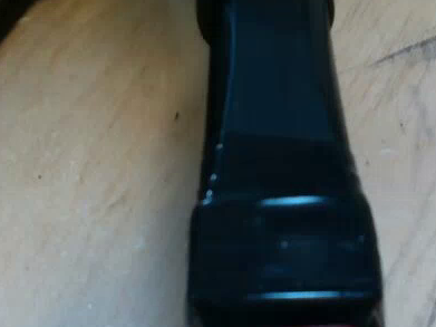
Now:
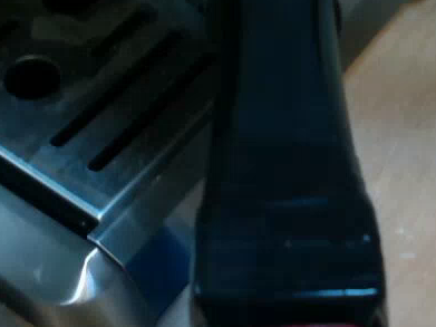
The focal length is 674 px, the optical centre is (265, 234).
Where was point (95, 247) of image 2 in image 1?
out of view
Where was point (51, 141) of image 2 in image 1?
out of view
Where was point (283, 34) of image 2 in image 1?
moved
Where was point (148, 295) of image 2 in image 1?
out of view
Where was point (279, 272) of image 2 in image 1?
moved
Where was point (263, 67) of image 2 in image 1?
moved
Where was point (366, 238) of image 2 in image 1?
on the gripper
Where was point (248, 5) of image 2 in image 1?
moved
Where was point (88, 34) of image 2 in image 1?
out of view
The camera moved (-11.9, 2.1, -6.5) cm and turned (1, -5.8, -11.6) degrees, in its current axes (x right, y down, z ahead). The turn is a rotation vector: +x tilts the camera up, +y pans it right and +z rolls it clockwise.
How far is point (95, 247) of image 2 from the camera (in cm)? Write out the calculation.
Match in image 1: out of view, so can't triangulate
Depth ≈ 20.7 cm
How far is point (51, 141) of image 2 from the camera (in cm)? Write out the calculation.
Match in image 1: out of view, so can't triangulate
Depth ≈ 22.3 cm
